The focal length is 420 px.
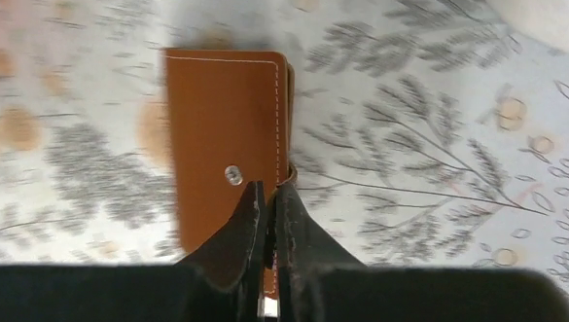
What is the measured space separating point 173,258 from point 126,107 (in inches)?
3.62

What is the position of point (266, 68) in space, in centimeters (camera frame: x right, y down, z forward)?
(-0.8, -3.8, 17.1)

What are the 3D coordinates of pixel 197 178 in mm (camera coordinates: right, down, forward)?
(-40, 8, 195)

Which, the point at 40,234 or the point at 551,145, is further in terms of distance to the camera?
the point at 40,234

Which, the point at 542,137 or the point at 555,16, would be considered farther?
the point at 542,137

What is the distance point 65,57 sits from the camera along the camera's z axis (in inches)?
8.89

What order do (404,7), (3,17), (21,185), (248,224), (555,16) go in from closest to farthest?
(248,224), (555,16), (404,7), (3,17), (21,185)

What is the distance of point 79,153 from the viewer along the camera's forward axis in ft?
0.80

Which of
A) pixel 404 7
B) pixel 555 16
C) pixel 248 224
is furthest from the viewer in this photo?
pixel 404 7

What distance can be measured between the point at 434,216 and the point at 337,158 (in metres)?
0.05

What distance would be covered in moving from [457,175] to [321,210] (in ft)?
0.22

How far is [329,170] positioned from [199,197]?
63mm

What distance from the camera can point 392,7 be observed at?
175mm

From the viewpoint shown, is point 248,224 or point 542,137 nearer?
point 248,224

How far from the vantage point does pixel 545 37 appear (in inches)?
5.70

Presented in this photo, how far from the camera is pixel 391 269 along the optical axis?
0.03m

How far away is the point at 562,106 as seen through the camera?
170mm

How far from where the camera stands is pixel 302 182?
8.32 inches

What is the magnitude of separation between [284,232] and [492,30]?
12.9 centimetres

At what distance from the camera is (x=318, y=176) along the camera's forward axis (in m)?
0.21

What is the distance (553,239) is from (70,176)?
25.7cm

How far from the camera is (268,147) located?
0.17 meters

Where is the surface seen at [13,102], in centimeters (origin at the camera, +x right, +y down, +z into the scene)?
(-16.3, -3.5, 24.5)
